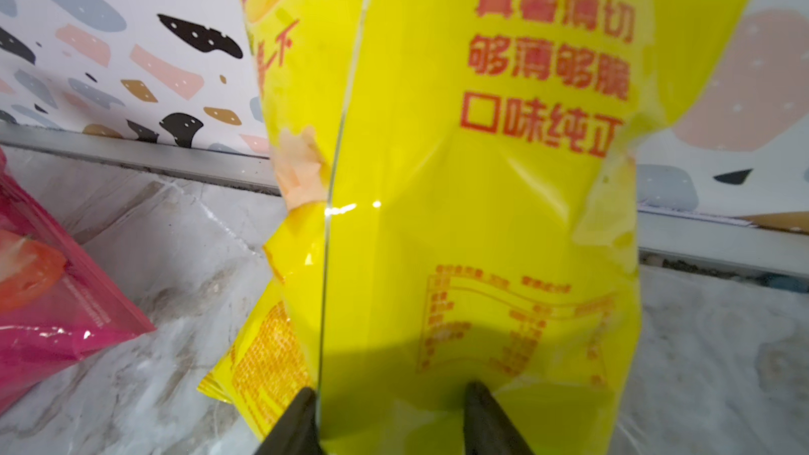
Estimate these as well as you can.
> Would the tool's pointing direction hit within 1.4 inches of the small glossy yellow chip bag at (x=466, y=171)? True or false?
false
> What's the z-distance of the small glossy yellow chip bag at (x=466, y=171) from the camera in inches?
approx. 2.8 inches
